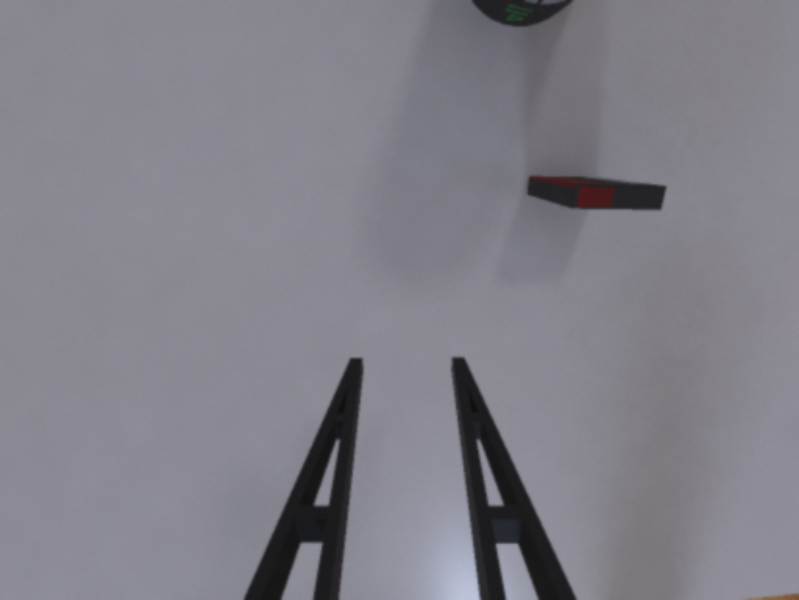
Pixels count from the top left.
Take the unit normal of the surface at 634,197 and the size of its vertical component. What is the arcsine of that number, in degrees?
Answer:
90
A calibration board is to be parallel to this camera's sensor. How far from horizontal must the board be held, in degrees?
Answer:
20
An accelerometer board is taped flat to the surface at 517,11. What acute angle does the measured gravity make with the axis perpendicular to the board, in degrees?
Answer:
90
